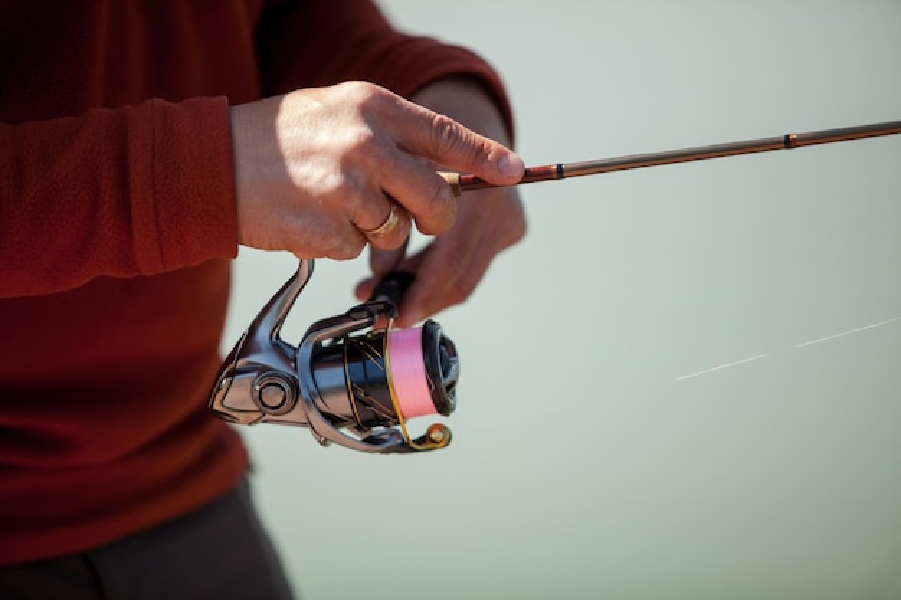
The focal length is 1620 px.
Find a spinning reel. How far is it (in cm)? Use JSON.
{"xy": [341, 373], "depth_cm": 82.1}
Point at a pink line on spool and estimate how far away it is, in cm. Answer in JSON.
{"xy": [409, 373], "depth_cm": 81.4}
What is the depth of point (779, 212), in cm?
108.4
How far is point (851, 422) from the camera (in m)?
0.98
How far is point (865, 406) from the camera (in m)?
0.97
